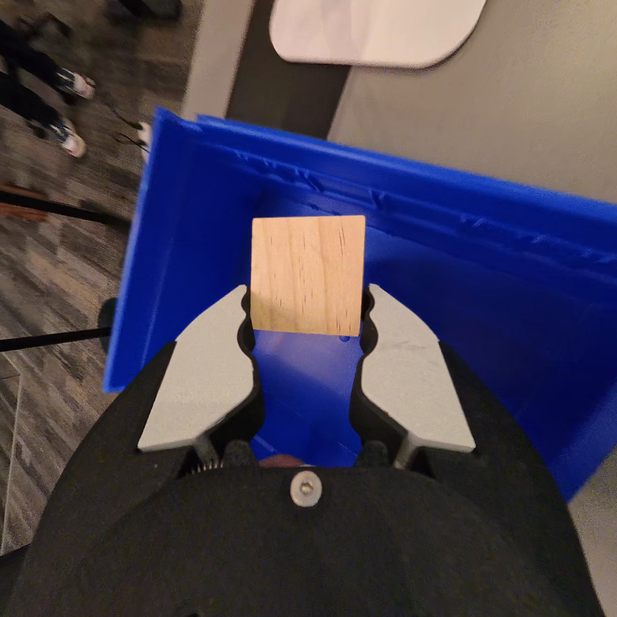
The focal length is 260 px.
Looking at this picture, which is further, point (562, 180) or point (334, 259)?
point (562, 180)

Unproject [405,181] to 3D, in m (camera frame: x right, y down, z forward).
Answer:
(0.042, -0.055, 0.112)

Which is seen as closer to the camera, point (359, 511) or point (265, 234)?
point (359, 511)

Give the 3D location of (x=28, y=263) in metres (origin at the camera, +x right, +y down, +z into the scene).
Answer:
(-2.175, -0.346, 2.010)

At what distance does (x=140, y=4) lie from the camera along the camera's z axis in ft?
4.005

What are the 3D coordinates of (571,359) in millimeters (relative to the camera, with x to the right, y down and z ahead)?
(160, 31, 158)

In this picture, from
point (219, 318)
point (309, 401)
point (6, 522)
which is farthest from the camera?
point (6, 522)

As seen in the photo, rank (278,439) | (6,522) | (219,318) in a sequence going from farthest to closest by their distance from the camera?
(6,522)
(278,439)
(219,318)

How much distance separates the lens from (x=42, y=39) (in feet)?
5.553

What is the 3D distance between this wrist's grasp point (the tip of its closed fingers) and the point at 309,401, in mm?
142

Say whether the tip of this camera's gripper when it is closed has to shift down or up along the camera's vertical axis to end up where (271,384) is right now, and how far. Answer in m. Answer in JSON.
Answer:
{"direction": "down", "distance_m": 0.087}

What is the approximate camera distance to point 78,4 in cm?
151.4

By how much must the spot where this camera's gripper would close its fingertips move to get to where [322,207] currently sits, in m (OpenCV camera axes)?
(0.012, -0.072, 0.069)

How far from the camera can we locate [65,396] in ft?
6.240

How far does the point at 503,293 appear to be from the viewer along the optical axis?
0.175m

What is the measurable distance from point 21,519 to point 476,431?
13.419 ft

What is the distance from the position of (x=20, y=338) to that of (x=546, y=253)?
1.674 meters

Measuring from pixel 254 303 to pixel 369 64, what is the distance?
0.705ft

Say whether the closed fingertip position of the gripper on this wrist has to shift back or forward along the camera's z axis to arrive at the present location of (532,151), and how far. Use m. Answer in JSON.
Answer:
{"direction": "forward", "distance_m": 0.023}

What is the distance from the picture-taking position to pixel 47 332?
76.81 inches

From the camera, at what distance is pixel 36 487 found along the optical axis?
2234 mm

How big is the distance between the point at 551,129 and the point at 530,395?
0.170 meters

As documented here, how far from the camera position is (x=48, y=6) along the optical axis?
5.414 feet

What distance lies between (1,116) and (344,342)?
3372mm

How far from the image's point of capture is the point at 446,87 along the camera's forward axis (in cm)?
18.2

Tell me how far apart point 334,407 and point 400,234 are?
157 millimetres

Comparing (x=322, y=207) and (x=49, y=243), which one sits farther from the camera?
(x=49, y=243)
